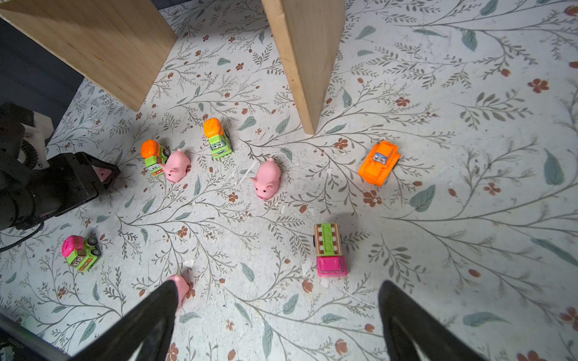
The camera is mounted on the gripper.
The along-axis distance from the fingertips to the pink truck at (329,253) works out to 0.081 meters.
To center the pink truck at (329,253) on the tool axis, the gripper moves 0.051 meters right and 0.063 meters down.
